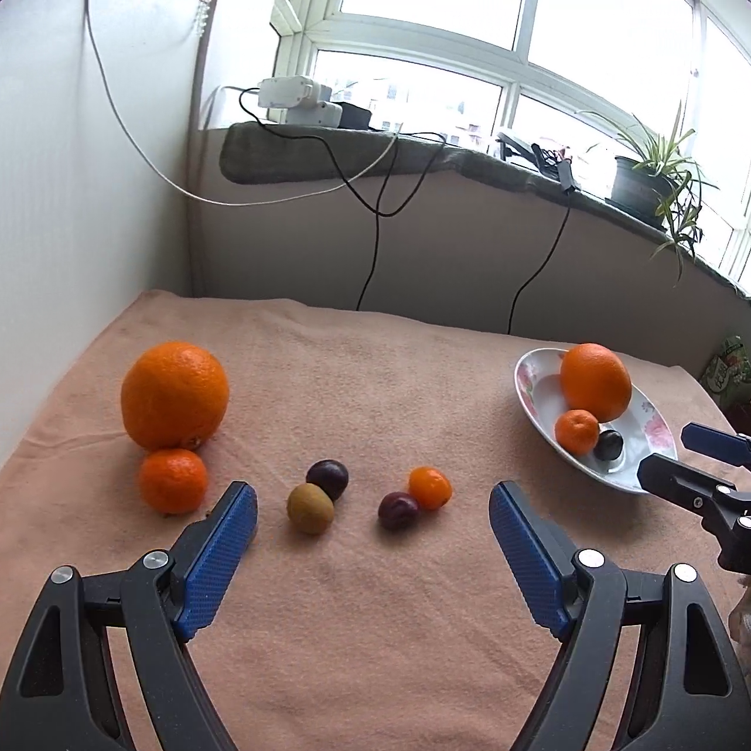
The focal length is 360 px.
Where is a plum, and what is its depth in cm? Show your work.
Pixel: (398, 510)
Edges: (378, 520), (416, 501)
Size in the image = sqrt((416 - 378)**2 + (520 - 501)**2) = 42 px
True size ~ 2.3 cm
Depth = focal length * true size / size in the image = 360 * 2.3 / 42 = 19.7 cm
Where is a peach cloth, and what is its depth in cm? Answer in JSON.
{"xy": [381, 615], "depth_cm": 15.4}
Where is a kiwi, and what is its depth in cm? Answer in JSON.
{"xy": [310, 508], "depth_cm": 17.8}
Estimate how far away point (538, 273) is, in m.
0.492
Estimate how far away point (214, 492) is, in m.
0.193
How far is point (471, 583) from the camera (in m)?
0.173
